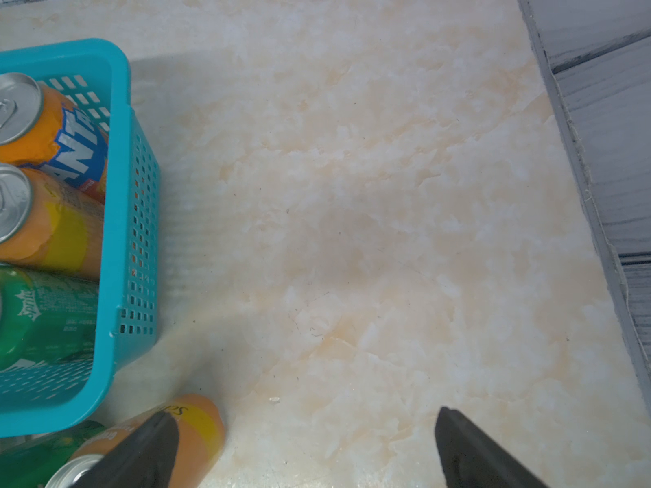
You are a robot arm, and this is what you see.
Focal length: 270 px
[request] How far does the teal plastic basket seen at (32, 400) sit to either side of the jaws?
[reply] Left: 178 mm.
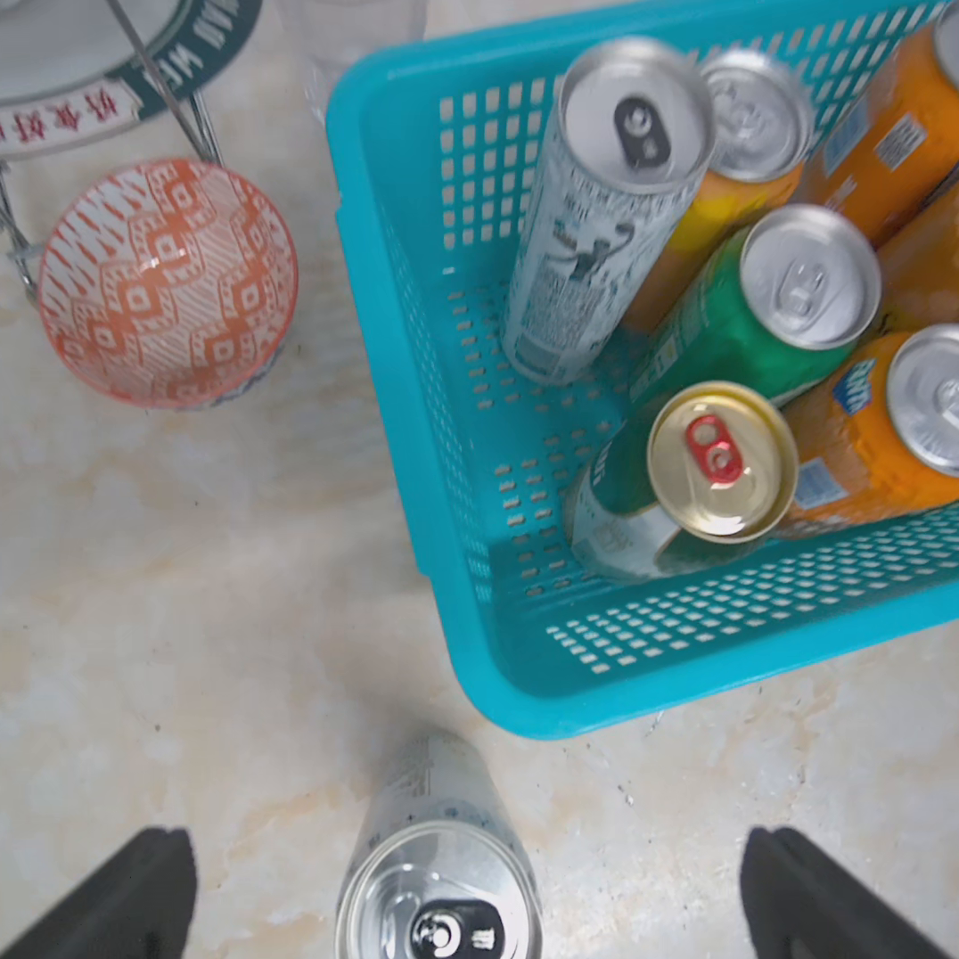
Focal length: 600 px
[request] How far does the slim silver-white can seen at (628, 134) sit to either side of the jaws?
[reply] Right: 59 mm.
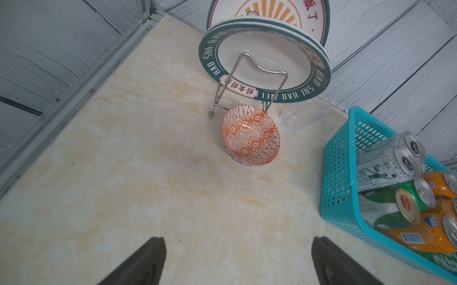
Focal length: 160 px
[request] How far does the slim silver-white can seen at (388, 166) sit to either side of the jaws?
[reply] Right: 275 mm.
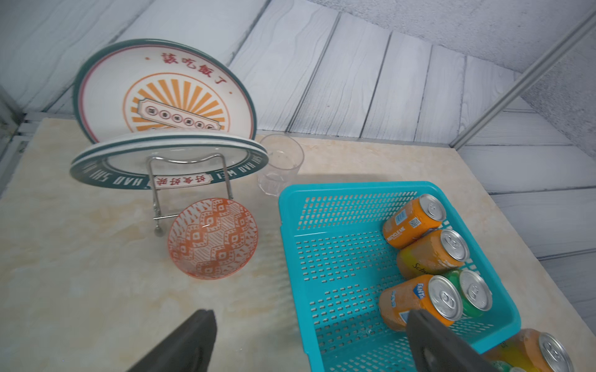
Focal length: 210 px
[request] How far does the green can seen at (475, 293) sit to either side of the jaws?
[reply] Right: 246 mm.
